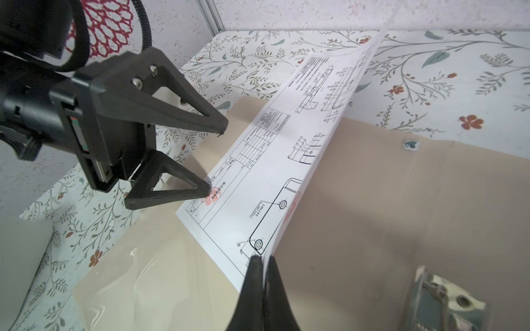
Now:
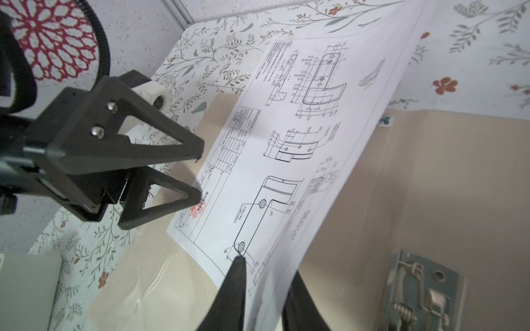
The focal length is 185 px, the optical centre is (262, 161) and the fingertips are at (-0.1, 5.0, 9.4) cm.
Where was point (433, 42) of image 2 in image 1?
[460, 83]
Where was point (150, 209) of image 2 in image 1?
[160, 192]
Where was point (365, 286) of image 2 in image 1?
[383, 303]
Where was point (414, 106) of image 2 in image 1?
[440, 136]
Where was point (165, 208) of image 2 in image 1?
[174, 195]
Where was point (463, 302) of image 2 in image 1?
out of view
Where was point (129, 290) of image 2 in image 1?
[123, 273]
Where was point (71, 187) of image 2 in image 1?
[97, 135]
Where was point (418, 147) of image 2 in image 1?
[443, 174]
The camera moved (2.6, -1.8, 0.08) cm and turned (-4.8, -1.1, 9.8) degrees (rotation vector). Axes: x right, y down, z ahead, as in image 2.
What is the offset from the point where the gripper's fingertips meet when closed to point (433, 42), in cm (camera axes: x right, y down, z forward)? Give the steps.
In image 1: (460, 83)
Lens distortion: small
Without the rotation = (460, 83) rotated by (4.8, 1.1, -9.8) degrees = (459, 26)
Shift in x = 459 − 433 = 26 px
Pixels from centre = 459 − 262 = 197 px
Depth = (focal length × move right − pixels from centre × move ahead) / shift = (185 × 2.6 − 197 × 0.08) / 26 = (481 − 15.76) / 26 = 465.24 / 26 = 17.9 cm
Right of the camera ≈ 16.5 cm
Down from the camera ≈ -10.7 cm
From the fingertips = (right, down, depth) − fingertips = (16.5, -10.7, 17.9) − (-0.1, 5.0, 9.4) = (16.6, -15.7, 8.5) cm
Between the fingers? no
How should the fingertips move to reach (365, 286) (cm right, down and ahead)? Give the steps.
In image 1: (383, 303)
Lens distortion: small
Without the rotation = (383, 303) rotated by (4.8, 1.1, -9.8) degrees = (402, 260)
Shift in x = 402 − 365 = 37 px
Pixels from centre = 402 − 262 = 140 px
Depth = (focal length × move right − pixels from centre × move ahead) / shift = (185 × 2.6 − 140 × 0.08) / 37 = (481 − 11.2) / 37 = 469.8 / 37 = 12.7 cm
Right of the camera ≈ 7.1 cm
Down from the camera ≈ 8.1 cm
From the fingertips = (right, down, depth) − fingertips = (7.1, 8.1, 12.7) − (-0.1, 5.0, 9.4) = (7.2, 3.1, 3.3) cm
Between the fingers? no
